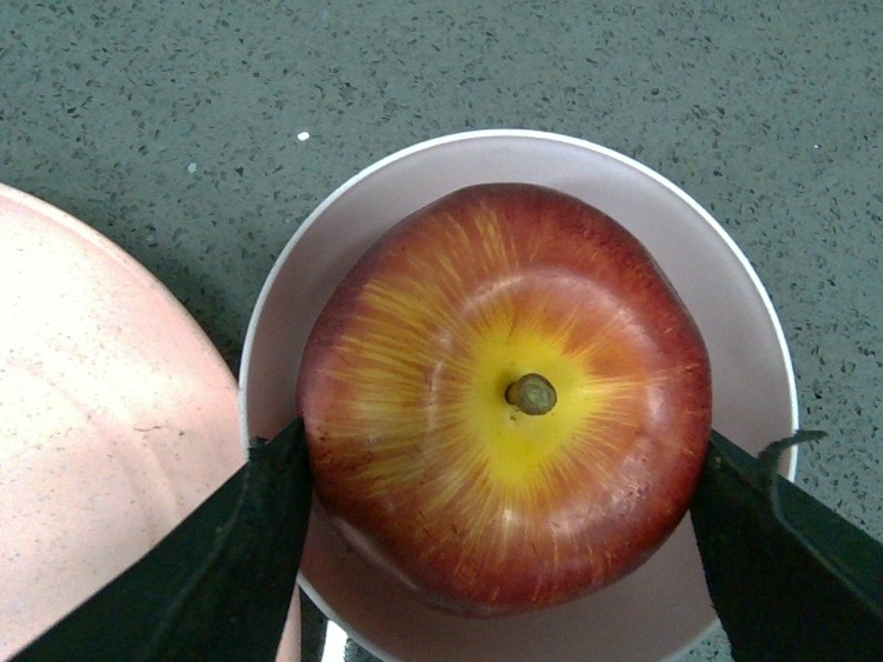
> Which one is farther, camera-wise: the salmon-pink plate near (120, 428) or the apple?
a) the salmon-pink plate
b) the apple
a
> Give me the width of the apple, please.
a) 0.032 m
b) 0.069 m
b
> Where along the depth axis is the bowl near (742, 323), counting from the camera?
a) 0.130 m
b) 0.018 m
c) 0.067 m
d) 0.034 m
a
